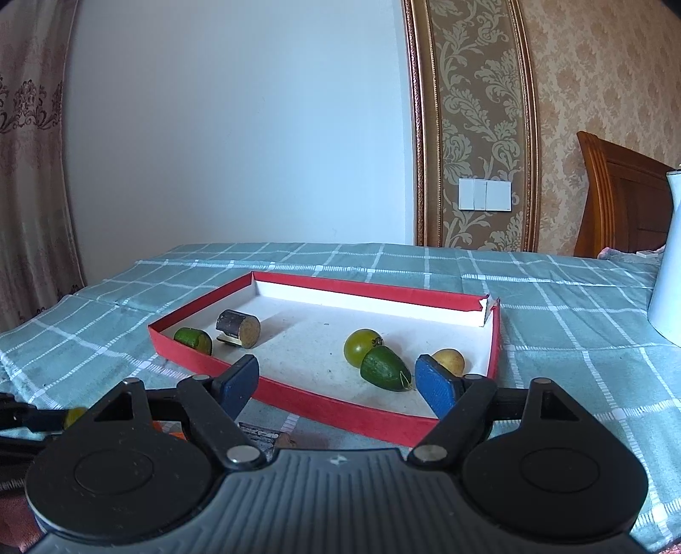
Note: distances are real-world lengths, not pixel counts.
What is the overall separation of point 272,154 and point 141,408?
35.24 inches

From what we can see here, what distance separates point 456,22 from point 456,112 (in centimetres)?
29.9

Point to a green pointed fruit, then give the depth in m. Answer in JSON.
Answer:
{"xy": [383, 369], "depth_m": 0.232}

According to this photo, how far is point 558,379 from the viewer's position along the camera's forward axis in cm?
22.4

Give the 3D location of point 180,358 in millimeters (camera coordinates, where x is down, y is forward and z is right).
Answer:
(69, 266, -146)

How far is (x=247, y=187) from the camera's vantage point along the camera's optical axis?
885 millimetres

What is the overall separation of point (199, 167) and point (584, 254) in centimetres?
128.4

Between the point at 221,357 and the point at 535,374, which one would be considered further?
the point at 221,357

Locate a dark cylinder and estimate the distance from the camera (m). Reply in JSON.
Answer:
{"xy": [238, 329], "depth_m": 0.287}

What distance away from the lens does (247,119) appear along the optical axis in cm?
81.6

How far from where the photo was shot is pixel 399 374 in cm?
22.9

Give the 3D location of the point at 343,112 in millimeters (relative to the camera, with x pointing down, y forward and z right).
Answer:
(-485, 810, 17)

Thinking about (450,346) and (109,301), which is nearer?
(450,346)

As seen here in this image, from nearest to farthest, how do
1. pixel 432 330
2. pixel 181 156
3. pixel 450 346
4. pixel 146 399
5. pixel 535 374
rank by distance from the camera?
pixel 146 399 → pixel 535 374 → pixel 450 346 → pixel 432 330 → pixel 181 156

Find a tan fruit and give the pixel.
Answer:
[449, 361]

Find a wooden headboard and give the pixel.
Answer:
(617, 200)

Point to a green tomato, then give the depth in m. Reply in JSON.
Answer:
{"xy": [360, 346], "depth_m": 0.257}

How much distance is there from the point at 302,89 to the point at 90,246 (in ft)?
3.06

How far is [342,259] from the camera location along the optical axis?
578 millimetres

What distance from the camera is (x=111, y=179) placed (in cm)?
85.1

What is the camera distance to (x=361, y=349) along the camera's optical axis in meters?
0.26

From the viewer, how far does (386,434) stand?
0.18 metres
